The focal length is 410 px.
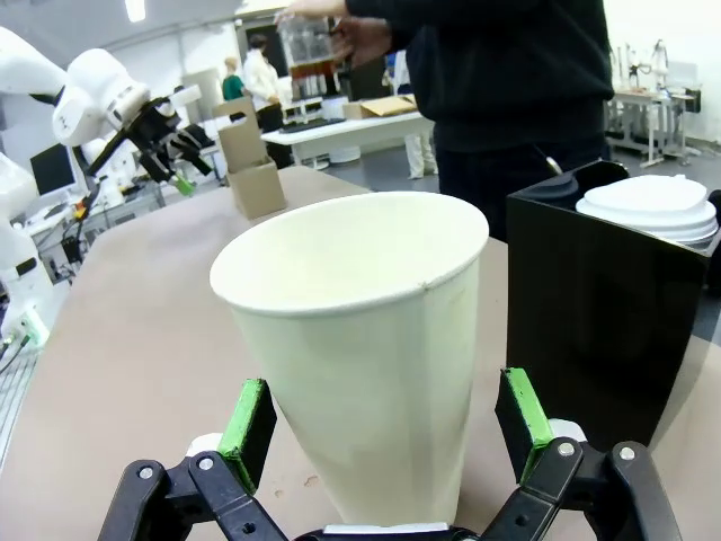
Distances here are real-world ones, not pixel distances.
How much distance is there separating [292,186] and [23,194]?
653 mm

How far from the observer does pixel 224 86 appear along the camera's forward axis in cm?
449.4

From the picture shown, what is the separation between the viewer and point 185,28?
5.17 m

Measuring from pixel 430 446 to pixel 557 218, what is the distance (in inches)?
4.85

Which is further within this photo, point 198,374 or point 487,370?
point 198,374

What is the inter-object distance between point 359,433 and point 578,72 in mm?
542

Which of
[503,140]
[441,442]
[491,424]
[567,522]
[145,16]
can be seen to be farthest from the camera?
[145,16]

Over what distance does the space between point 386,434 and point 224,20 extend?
710.9 centimetres

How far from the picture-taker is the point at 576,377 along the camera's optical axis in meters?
0.20

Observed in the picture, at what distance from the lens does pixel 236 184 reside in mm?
711

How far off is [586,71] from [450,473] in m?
0.54

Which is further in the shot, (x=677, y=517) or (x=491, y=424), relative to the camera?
(x=491, y=424)

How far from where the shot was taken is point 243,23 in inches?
219.05

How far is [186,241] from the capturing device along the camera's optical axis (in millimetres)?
707

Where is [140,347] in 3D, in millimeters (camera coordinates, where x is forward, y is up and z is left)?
(406, -75, 243)

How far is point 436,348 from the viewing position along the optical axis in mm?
102

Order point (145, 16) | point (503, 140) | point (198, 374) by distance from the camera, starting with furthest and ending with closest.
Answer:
point (145, 16)
point (503, 140)
point (198, 374)

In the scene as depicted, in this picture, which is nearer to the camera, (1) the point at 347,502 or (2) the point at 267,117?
(1) the point at 347,502

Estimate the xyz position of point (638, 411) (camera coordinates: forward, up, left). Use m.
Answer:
(0.165, -0.066, -0.139)

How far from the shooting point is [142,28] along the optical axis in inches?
177.86

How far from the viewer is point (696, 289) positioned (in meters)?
0.12

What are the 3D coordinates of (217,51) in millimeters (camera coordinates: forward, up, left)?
(5561, 3629, 2264)

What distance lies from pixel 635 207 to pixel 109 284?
70.1 cm
